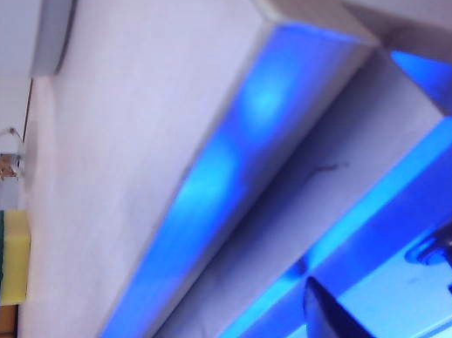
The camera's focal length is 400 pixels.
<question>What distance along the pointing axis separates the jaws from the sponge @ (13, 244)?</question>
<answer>Estimated 21.4 cm.</answer>
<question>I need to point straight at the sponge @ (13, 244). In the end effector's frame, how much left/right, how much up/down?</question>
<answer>You'd move 16.6 cm left and 22.7 cm down.</answer>
